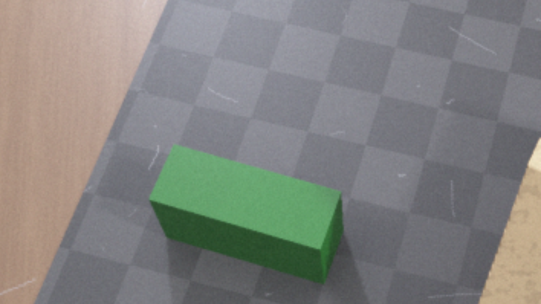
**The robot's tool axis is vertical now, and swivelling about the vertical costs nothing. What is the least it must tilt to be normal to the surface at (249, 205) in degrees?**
0°

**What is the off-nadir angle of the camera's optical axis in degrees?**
29°

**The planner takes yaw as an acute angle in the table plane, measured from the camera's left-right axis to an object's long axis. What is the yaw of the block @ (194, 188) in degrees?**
20°

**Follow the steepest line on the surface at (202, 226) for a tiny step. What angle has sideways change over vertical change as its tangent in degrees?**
0°

